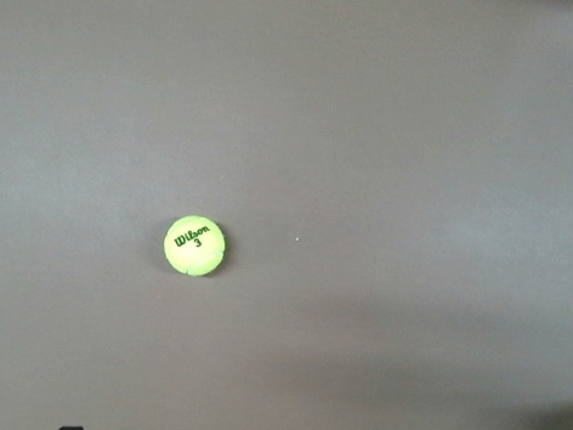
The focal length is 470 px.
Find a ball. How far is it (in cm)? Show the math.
Pixel: (194, 243)
Edges: (185, 273), (204, 218)
Span in the image = √((204 - 185)² + (273 - 218)²) = 58 px
Actual span ≈ 6.6 cm
Depth = focal length × actual span / span in the image = 470 × 6.6 / 58 = 53.5 cm
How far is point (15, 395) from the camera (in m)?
0.593
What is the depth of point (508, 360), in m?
0.596
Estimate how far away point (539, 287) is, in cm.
59.0
